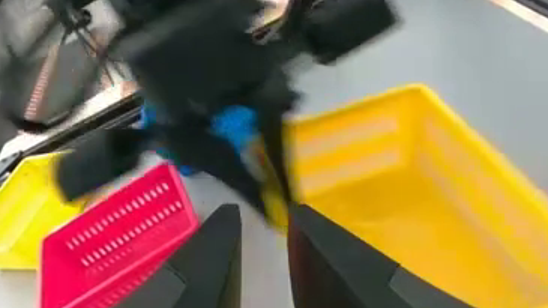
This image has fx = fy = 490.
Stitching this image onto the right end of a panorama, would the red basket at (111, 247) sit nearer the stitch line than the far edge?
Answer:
yes
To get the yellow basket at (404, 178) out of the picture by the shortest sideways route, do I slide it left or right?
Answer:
right
